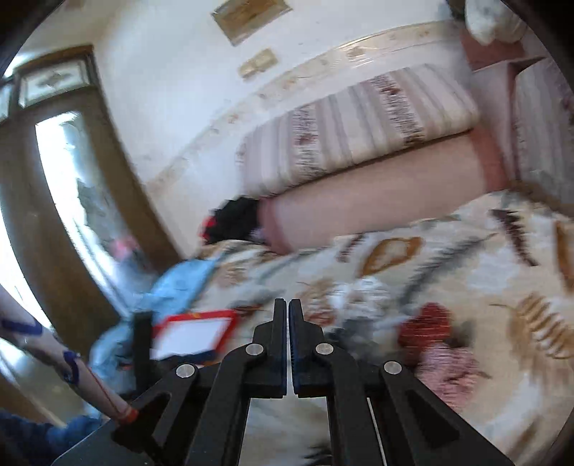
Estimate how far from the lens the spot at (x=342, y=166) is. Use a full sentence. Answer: The z-distance from the camera to the spot at (x=342, y=166) is 0.516 meters.
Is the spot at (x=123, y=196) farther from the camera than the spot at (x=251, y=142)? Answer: yes
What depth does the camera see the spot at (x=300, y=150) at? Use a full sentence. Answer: Measured from the camera, the spot at (x=300, y=150) is 0.562 meters away.
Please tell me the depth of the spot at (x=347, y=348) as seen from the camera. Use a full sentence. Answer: The distance from the camera to the spot at (x=347, y=348) comes out to 0.218 meters.
